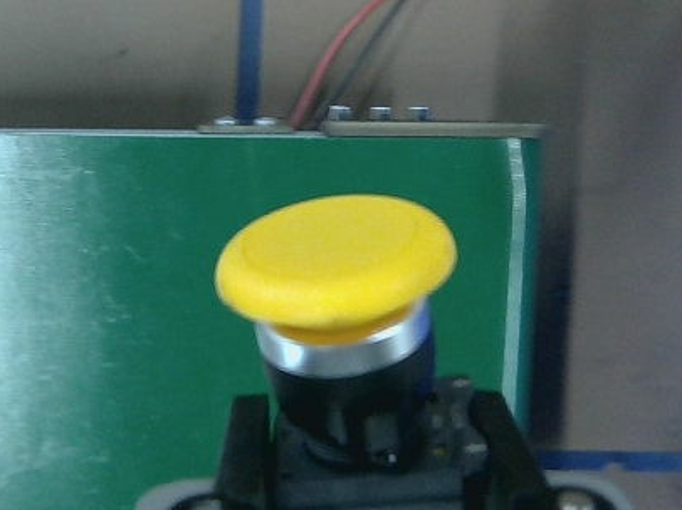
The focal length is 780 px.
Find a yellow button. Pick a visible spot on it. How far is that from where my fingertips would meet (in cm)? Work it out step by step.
Where the fingertips would meet: at (365, 444), depth: about 16.0 cm
Yellow button: at (328, 269), depth: about 13.7 cm
Forward = object depth - fingertip depth = 13.7 - 16.0 = -2.3 cm
Right of the fingertips: about -0.8 cm
Down from the fingertips: about -3.9 cm
Straight-line distance = sqrt(forward^2 + right^2 + down^2) = sqrt((-2.3)^2 + (-0.8)^2 + (-3.9)^2) = 4.6 cm
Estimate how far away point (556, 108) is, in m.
0.34
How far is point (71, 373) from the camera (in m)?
0.28
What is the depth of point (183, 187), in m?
0.27
